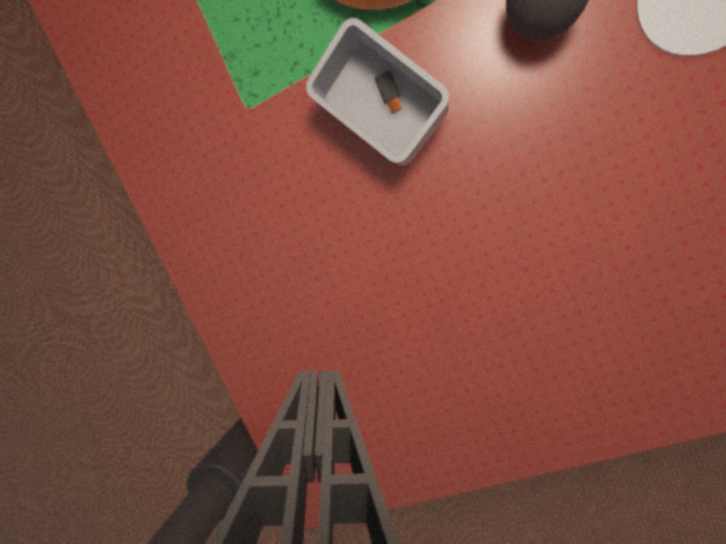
Of the tray near (363,96) and pixel (168,380), the lower depth value goes to the tray near (363,96).
Of pixel (507,277) and pixel (216,372), the lower depth value goes to pixel (507,277).
Of the plug near (388,91) and pixel (339,469), the lower depth value goes to the plug near (388,91).
Of pixel (19,33) and pixel (686,424), the lower depth value goes to pixel (686,424).
Relative to the camera, pixel (596,444) sits at a depth of 42.9 cm.
